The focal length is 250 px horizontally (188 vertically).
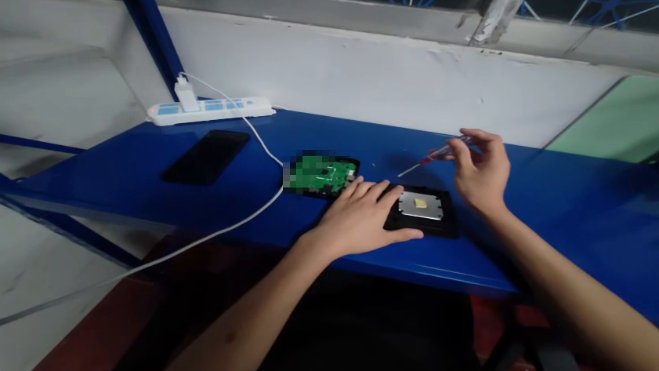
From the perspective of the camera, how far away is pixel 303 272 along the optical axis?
0.297m

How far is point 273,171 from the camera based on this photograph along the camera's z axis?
426 millimetres

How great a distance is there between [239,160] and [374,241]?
283 millimetres

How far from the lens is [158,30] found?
45.1 cm

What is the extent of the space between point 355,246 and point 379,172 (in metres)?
0.180

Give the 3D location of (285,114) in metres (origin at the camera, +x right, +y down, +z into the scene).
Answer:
(-0.116, -0.240, 0.611)

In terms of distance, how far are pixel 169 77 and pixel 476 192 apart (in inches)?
26.90

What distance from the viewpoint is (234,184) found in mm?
415

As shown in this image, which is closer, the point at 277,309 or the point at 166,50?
the point at 277,309

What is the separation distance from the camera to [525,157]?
559 mm

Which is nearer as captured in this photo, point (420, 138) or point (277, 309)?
point (277, 309)

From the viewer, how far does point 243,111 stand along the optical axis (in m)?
0.533

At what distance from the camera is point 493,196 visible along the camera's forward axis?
29.6 centimetres

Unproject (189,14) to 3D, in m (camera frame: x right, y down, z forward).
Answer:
(-0.313, -0.490, 0.475)

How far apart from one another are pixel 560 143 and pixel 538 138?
5.4 centimetres

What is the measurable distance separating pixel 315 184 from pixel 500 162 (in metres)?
0.261

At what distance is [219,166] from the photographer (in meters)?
0.423

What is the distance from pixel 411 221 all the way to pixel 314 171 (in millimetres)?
182

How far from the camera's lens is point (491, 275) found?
12.72 inches

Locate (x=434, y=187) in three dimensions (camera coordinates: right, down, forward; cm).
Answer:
(17.3, 0.5, 40.1)
